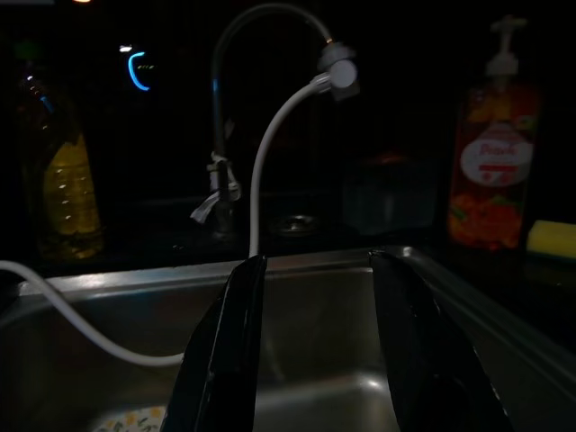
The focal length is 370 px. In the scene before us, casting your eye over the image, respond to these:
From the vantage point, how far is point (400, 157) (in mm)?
535

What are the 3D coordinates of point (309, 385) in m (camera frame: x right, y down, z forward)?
(0.026, 0.247, 0.515)

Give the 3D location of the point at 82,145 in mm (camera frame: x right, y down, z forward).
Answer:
(-260, -83, 451)

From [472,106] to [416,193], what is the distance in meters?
0.144

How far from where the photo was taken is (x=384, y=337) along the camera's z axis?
0.089m

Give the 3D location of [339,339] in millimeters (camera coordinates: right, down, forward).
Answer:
(69, 180, 512)

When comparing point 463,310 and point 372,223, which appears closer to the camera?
point 463,310

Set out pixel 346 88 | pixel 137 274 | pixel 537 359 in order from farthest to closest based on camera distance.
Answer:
pixel 137 274, pixel 346 88, pixel 537 359

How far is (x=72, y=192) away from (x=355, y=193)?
0.380 m

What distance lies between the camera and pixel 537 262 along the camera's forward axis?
17.06 inches

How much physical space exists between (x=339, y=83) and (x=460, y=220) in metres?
0.238

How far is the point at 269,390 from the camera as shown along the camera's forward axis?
0.508 metres

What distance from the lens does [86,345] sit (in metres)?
0.430

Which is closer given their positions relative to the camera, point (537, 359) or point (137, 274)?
point (537, 359)

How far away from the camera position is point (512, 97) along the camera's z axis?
0.419m

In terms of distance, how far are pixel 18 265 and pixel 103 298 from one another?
109mm

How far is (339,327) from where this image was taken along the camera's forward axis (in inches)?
19.98

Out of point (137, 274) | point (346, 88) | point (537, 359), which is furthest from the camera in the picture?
point (137, 274)

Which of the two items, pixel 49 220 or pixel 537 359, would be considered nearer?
pixel 537 359

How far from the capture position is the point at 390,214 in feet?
1.756

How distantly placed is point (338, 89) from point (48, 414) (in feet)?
1.623

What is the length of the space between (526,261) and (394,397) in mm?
443

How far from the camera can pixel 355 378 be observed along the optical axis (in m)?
0.516
